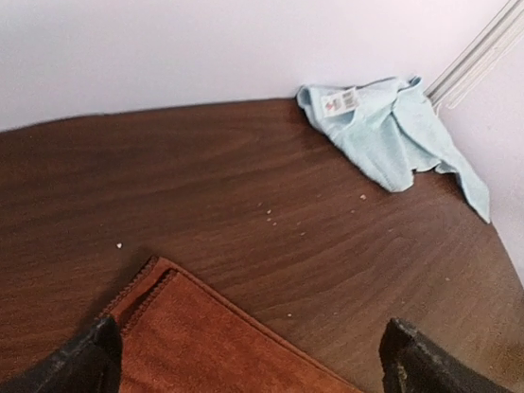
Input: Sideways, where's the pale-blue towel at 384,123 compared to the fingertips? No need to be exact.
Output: Best guess: 20 centimetres to the right.
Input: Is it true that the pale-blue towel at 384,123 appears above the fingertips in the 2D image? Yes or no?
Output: Yes.
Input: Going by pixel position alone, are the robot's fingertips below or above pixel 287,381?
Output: In the picture, the robot's fingertips are above pixel 287,381.
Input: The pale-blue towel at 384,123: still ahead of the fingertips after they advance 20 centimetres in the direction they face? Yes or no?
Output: Yes.
